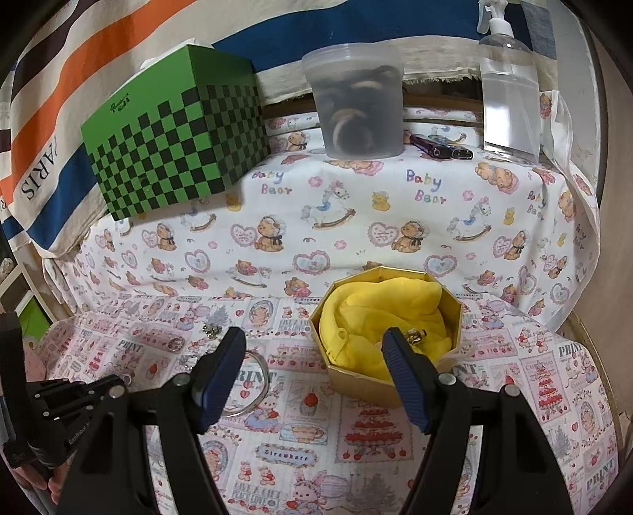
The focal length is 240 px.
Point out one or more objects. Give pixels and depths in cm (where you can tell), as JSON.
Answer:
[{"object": "bangle", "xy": [247, 380]}, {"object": "spray bottle", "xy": [508, 87]}, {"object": "cloudy plastic tub", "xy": [356, 103], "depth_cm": 16.3}, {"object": "dark lighter", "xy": [439, 147], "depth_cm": 17.5}, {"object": "green checkered box", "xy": [174, 147], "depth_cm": 15.6}, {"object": "gold octagonal box", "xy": [386, 329]}]

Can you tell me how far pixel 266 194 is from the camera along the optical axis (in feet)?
0.661

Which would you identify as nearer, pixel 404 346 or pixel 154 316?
pixel 404 346

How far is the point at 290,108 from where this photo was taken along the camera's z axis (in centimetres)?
24.6

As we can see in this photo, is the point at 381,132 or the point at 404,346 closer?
the point at 404,346

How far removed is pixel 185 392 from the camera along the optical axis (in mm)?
65

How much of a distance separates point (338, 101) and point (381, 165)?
6.6 centimetres

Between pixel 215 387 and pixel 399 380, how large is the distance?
71 millimetres

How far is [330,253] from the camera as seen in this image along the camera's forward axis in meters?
0.229

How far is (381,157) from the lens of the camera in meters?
0.188

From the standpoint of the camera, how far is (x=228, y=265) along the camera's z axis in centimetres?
25.1

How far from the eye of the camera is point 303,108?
24.8cm

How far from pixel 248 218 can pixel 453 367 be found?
0.731 ft

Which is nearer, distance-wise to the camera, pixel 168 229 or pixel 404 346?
pixel 404 346

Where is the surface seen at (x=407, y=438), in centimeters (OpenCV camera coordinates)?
(6.5, 11.9, 12.9)

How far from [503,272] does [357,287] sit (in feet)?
0.563

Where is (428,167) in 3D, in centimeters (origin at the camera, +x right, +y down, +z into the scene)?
(9.2, -8.0, 16.9)

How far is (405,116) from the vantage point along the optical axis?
9.15 inches
